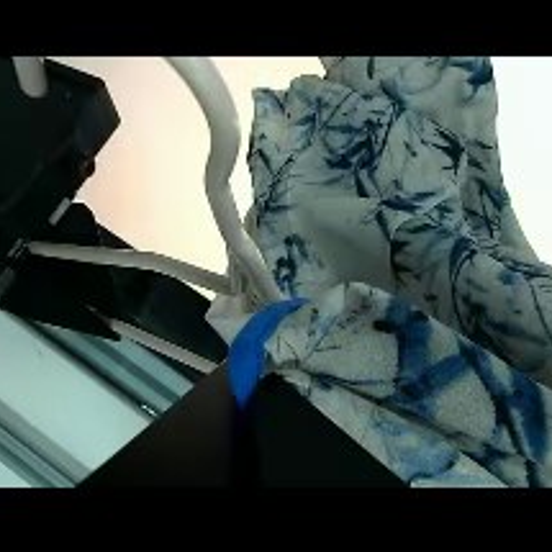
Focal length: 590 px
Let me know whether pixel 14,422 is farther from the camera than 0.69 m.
No
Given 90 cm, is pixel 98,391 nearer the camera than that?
Yes
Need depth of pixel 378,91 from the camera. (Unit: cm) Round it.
It's roughly 44 cm from the lens.
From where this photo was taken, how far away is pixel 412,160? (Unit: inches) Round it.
16 in, roughly.
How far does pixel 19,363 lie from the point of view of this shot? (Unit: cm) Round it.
About 50 cm from the camera.
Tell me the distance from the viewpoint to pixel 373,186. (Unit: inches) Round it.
I'd say 17 in.
